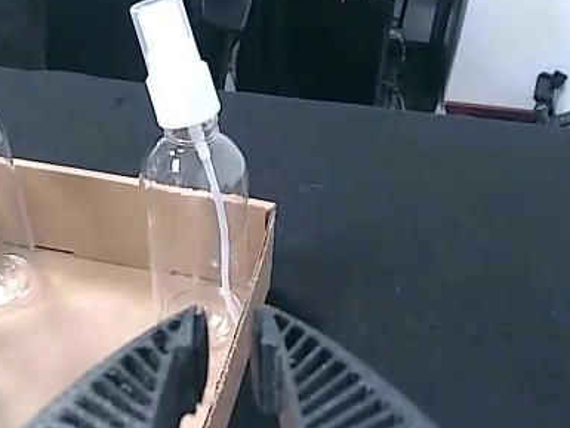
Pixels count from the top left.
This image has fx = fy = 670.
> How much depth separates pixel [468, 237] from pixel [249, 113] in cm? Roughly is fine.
10 cm
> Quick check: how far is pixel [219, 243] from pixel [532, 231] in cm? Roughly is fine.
21 cm
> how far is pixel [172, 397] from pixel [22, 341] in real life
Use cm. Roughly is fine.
24 cm
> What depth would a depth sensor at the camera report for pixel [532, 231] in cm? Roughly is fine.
40 cm
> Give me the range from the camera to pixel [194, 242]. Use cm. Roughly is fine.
27 cm
